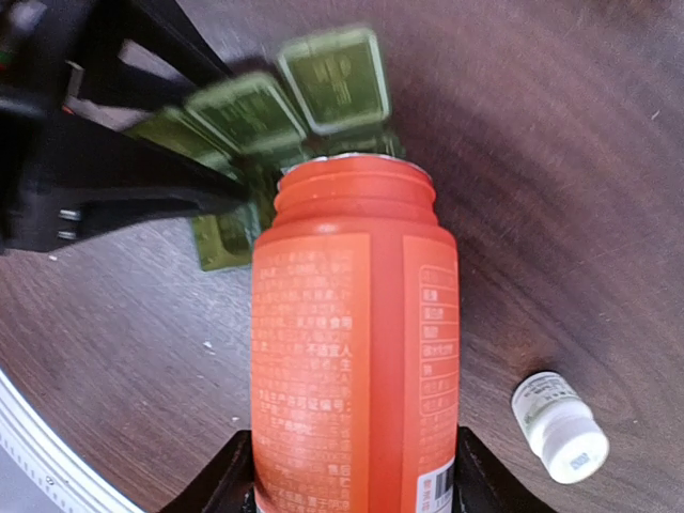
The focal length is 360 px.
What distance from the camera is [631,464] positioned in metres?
0.150

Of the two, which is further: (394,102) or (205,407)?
(205,407)

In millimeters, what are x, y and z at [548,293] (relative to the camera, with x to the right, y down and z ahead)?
(89, 17, 143)

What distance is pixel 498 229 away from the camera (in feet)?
0.465

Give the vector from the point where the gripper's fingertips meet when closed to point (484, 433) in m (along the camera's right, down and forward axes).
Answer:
(0.067, 0.035, 0.065)

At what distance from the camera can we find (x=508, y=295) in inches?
5.72

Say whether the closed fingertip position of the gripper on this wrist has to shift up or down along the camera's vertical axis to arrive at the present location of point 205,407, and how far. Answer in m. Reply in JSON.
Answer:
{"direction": "down", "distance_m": 0.029}

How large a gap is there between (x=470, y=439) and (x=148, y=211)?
12.3 cm

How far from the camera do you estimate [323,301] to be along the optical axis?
74 millimetres

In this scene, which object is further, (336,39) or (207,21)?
(207,21)

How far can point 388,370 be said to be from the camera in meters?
0.069

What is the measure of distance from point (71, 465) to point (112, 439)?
9.0 cm

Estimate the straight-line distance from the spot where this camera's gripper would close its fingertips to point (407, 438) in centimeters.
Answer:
3.3

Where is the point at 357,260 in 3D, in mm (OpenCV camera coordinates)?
(2, 1, 75)

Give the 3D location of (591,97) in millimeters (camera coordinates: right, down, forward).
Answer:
(109, -70, 126)

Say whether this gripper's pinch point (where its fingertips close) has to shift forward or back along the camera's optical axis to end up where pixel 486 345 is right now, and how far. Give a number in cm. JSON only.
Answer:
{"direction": "forward", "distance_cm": 5.8}

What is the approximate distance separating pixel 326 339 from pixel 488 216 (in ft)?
0.326

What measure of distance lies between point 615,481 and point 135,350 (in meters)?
0.302

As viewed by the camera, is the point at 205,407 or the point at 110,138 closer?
the point at 110,138

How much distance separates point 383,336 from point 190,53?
111 mm

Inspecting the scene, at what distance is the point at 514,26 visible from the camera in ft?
0.412

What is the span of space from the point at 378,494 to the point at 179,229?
14.4 cm

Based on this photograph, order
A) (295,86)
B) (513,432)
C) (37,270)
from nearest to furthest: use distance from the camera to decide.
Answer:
(295,86), (513,432), (37,270)

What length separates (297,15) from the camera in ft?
0.449

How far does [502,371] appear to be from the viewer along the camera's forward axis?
0.495ft

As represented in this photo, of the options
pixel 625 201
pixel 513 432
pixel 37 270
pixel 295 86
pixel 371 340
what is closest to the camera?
pixel 371 340

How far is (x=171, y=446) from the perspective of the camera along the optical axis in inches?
7.26
